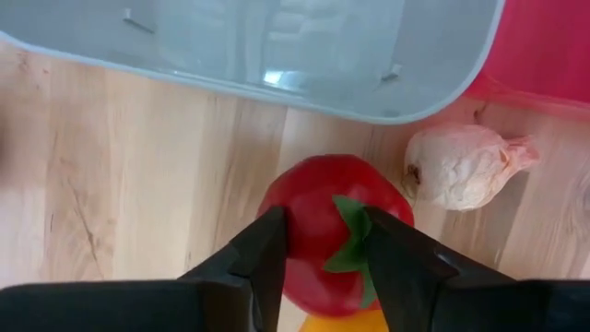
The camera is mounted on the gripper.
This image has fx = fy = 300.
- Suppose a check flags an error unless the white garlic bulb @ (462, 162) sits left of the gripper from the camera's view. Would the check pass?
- No
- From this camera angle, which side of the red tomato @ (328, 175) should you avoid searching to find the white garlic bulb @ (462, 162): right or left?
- Left
